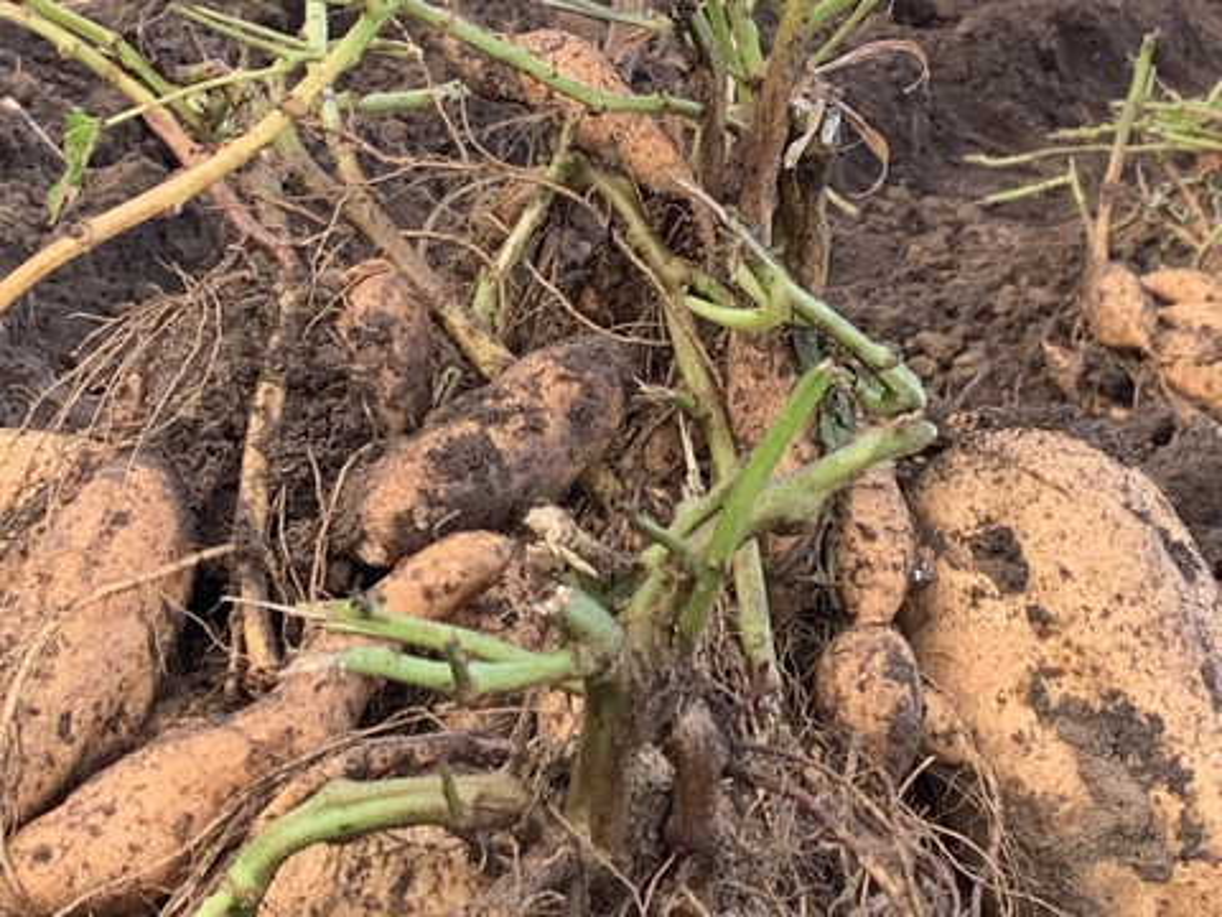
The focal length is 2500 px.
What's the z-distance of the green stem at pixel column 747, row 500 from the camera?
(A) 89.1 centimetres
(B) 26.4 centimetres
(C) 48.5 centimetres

A

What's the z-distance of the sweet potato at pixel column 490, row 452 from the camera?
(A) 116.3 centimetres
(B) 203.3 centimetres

A

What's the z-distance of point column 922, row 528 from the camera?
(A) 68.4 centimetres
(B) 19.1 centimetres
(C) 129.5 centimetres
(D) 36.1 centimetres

C

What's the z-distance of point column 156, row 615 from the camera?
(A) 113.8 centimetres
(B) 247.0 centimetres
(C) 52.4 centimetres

A

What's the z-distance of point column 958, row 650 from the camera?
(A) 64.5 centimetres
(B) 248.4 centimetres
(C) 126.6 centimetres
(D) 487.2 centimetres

C

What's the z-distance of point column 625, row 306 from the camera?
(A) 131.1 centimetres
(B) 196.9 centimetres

A

